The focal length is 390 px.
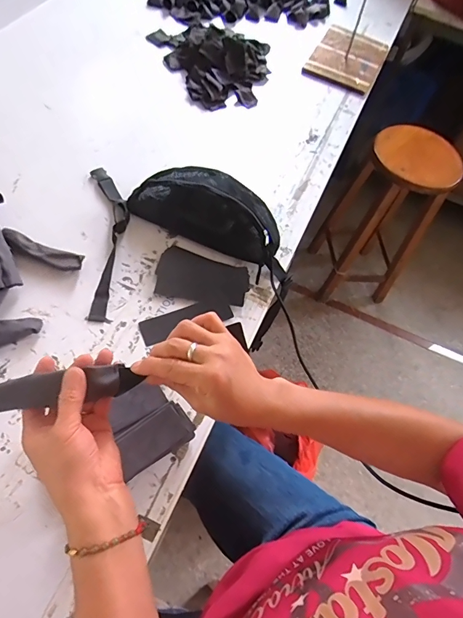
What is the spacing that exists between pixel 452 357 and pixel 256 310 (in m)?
1.272

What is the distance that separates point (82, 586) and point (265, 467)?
345 mm

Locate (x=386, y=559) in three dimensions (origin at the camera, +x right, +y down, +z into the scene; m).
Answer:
(0.125, 0.201, 0.298)

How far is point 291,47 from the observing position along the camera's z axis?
1137 mm

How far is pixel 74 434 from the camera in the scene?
0.334m

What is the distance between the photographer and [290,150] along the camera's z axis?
2.953ft

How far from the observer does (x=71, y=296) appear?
629mm

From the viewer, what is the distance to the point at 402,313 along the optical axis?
1.671m

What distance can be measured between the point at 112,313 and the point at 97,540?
0.373 metres

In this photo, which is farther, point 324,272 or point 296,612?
point 324,272

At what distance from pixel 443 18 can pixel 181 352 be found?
5.007 feet

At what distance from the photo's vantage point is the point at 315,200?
82.1cm

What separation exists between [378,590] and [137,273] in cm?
54.9

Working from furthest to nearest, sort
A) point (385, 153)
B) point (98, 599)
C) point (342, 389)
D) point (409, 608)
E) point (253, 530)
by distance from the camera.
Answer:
point (342, 389)
point (385, 153)
point (253, 530)
point (98, 599)
point (409, 608)

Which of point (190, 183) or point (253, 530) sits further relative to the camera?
point (190, 183)

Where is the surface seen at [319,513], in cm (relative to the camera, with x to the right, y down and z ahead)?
(12.9, 29.8, 54.4)

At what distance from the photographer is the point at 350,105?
3.338ft

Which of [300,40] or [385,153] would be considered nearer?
[300,40]

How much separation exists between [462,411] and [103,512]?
5.174 feet

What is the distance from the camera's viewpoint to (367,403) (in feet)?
1.343

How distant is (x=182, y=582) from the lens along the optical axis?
1063 mm

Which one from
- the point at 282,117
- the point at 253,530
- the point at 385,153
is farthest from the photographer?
the point at 385,153

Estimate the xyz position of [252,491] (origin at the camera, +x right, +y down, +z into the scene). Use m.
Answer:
(0.031, 0.276, 0.570)
